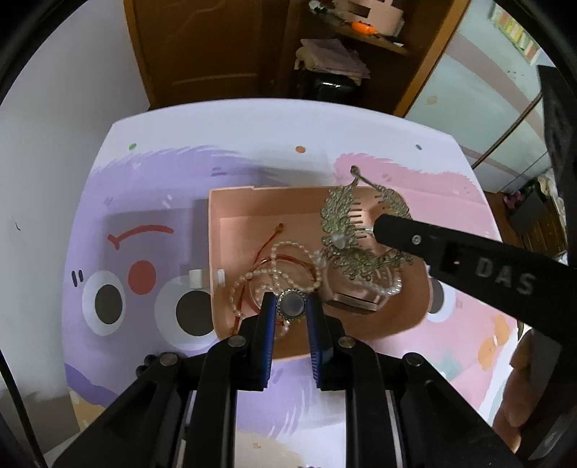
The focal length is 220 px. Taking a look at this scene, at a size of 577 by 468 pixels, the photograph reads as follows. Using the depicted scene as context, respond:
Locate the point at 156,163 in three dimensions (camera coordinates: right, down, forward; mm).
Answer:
(-158, -98, 222)

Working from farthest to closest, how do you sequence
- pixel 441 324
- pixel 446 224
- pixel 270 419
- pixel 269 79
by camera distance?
pixel 269 79 → pixel 446 224 → pixel 441 324 → pixel 270 419

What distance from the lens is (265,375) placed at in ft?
0.230

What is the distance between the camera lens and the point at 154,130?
241 mm

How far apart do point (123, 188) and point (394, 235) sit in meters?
0.277

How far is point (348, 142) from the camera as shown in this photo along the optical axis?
27.0cm

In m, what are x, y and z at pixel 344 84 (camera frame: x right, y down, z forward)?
(0.255, -0.717, 0.778)

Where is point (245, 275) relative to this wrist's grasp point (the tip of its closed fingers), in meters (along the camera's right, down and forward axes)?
(-0.035, -0.009, 0.051)

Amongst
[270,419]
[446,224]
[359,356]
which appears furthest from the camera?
[446,224]

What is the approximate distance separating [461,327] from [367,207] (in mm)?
196

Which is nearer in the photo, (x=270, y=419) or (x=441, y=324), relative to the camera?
(x=270, y=419)

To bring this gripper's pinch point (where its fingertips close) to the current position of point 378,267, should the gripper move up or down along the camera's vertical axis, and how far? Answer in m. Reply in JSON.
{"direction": "up", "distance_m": 0.021}

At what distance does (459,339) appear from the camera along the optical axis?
19.3 centimetres

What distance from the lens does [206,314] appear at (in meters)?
0.176

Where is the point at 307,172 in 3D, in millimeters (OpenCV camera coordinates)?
(23, -81, 241)

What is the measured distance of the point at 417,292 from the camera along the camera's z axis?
17.4cm

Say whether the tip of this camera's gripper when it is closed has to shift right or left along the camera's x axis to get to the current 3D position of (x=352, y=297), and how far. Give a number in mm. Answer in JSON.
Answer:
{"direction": "right", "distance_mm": 53}

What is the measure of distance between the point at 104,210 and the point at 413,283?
0.341 meters

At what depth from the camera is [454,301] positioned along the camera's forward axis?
0.689ft

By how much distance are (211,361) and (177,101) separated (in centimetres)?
158.0

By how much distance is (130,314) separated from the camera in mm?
164

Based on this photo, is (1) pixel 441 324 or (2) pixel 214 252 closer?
(2) pixel 214 252

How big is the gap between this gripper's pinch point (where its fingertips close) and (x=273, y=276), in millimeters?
59

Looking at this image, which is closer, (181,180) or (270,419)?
(270,419)

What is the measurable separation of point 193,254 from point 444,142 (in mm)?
470

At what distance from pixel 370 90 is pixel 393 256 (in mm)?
1017

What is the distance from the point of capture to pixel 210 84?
41.38 inches
